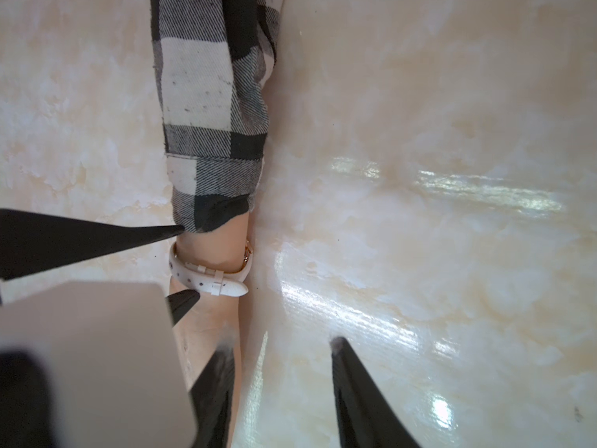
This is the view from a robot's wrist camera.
Q1. Up or down, in the image from the gripper's camera, to point the fingers at the plaid sleeve?
A1. Up from the camera's view.

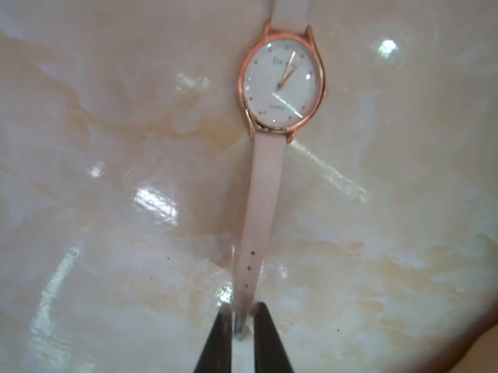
Q2. Up or down, in the image from the gripper's camera, to point the fingers at the strap located at [295, 21]?
A2. Up from the camera's view.

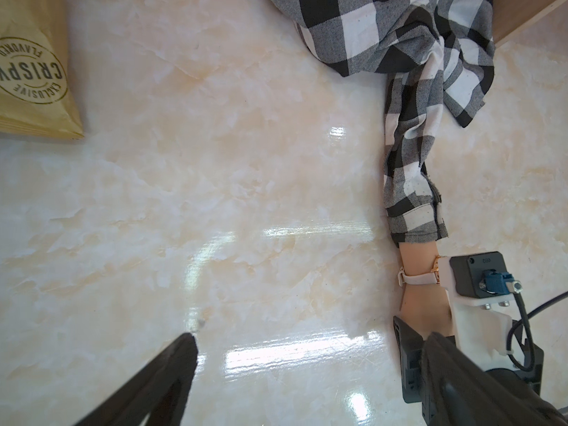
Q3. Up or down, in the image from the gripper's camera, to point the fingers at the plaid sleeve?
A3. Up from the camera's view.

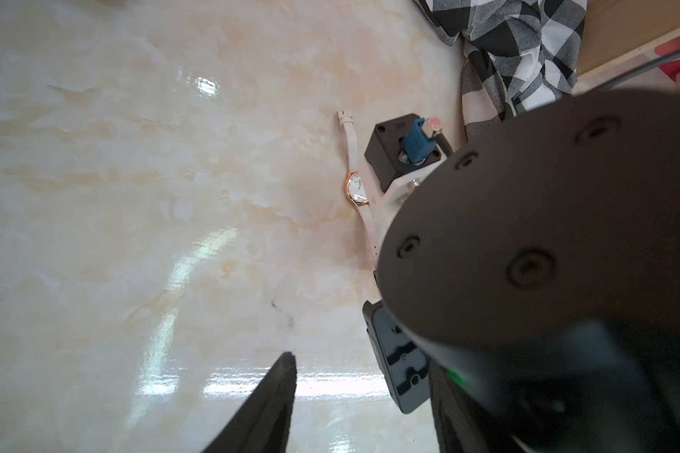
Q4. Up or down, in the image from the gripper's camera, to point the fingers at the strap located at [345, 119]?
A4. Up from the camera's view.

